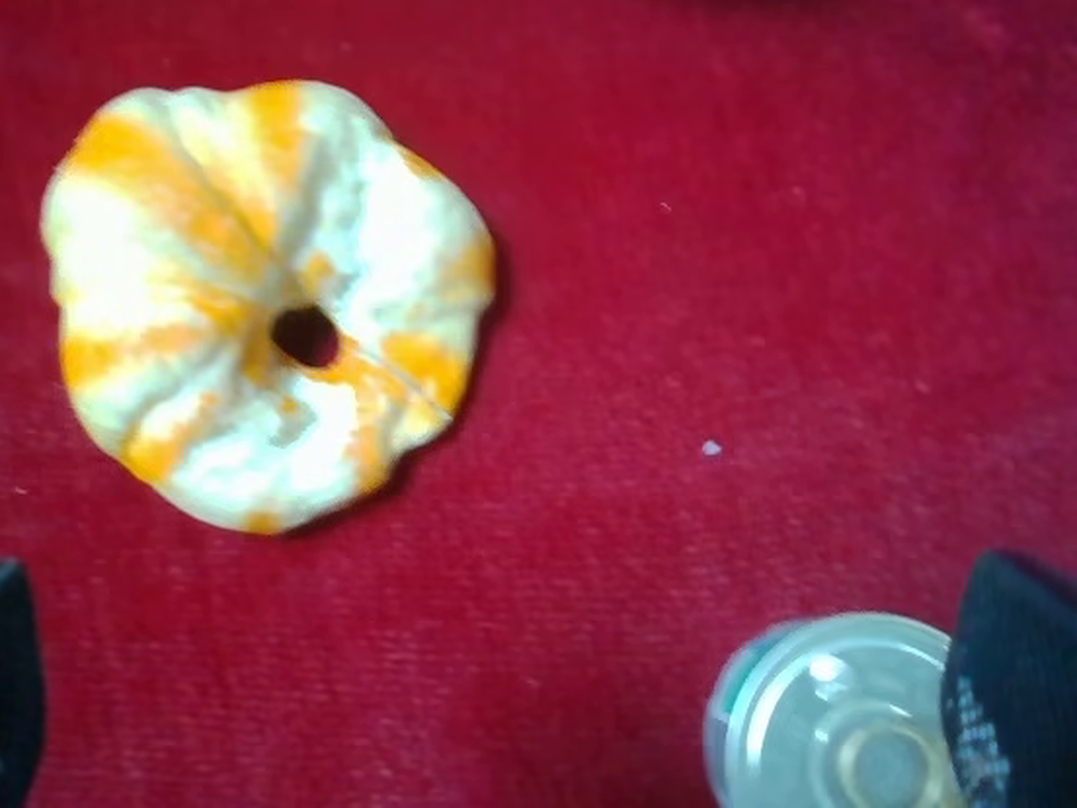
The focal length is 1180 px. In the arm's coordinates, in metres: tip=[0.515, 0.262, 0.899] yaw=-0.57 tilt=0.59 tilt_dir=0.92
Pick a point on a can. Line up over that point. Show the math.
Can: pixel (775, 730)
Spot straight below the gripper: (438, 599)
Offset right in the image ≈ 0.071 m
Offset up in the image ≈ -0.027 m
Image right, in the arm's axes = (cos(yaw), sin(yaw)) = (cos(-0.57), sin(-0.57)) = (0.842, -0.540)
Image up, in the arm's axes = (-sin(yaw), cos(yaw)) = (0.540, 0.842)
Move = offset right × image right + offset up × image up = 0.071 × (0.842, -0.540) + (-0.027) × (0.540, 0.842) = (0.045, -0.061) m
Goal = tip + move = (0.515, 0.262) + (0.045, -0.061) = (0.560, 0.201) m
Length of the move = √(0.045² + (-0.061)²) = 0.076 m
Lined up before the move (within 0.02 m)? 0.076 ≥ 0.02, so no
